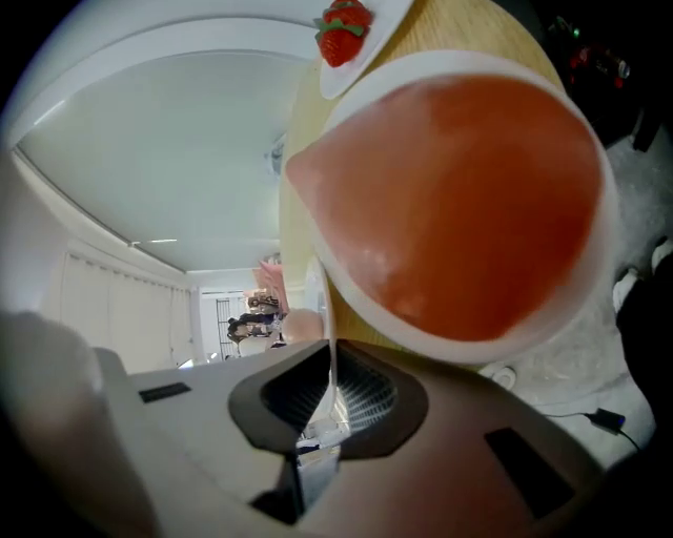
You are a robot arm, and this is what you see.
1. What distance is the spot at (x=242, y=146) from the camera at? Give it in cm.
64.6
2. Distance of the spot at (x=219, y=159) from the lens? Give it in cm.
67.4
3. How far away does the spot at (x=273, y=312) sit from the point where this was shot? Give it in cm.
351.5
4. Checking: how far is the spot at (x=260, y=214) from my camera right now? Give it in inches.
51.7
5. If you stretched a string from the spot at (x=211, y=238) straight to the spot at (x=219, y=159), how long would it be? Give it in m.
1.157
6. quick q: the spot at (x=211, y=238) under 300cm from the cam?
Yes
